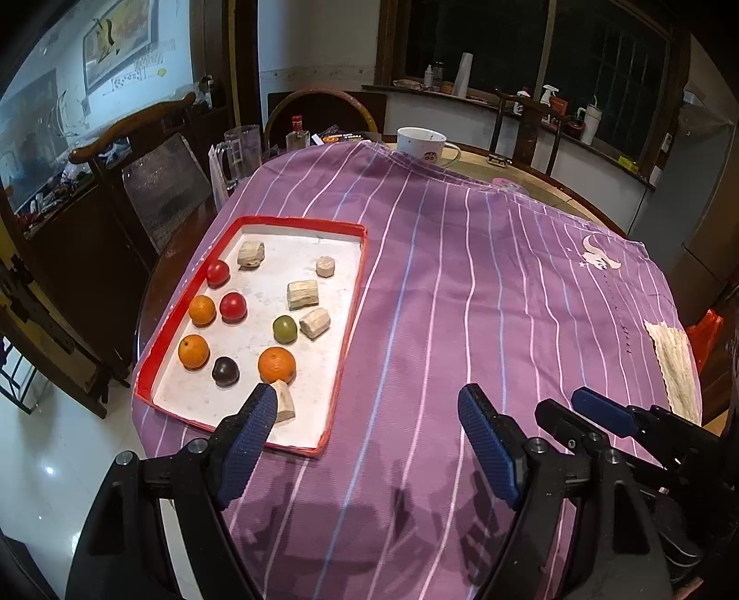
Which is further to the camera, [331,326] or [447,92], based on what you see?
[447,92]

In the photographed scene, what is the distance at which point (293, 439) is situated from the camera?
22.6 centimetres

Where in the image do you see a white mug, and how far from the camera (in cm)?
(421, 146), 47.8 cm

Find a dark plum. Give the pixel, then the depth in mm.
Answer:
[225, 372], 242 mm

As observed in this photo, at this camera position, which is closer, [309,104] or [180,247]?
[180,247]

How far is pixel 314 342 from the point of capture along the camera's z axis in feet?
0.96

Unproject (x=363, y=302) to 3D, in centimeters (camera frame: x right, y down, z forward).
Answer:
(-0.6, -1.0, 33.2)

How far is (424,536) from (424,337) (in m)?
0.20

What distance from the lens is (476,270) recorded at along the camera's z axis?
370 mm

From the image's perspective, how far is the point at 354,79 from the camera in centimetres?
126.2

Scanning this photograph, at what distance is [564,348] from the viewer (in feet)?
0.99

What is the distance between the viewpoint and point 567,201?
70.0cm

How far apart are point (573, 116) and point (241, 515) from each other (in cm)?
198.5

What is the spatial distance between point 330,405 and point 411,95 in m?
1.68

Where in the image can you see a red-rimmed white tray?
(351, 296)

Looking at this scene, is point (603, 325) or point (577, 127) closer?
point (603, 325)

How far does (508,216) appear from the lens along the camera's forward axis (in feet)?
1.51

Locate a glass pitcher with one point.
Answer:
(240, 153)

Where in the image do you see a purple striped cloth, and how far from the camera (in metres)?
(485, 286), 0.346 metres

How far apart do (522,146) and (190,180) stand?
151.6 cm

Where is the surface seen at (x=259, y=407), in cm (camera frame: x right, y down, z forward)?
(-4.2, 3.7, 9.9)

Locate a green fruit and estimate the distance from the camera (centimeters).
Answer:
(284, 329), 27.6 centimeters

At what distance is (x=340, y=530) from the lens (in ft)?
0.59
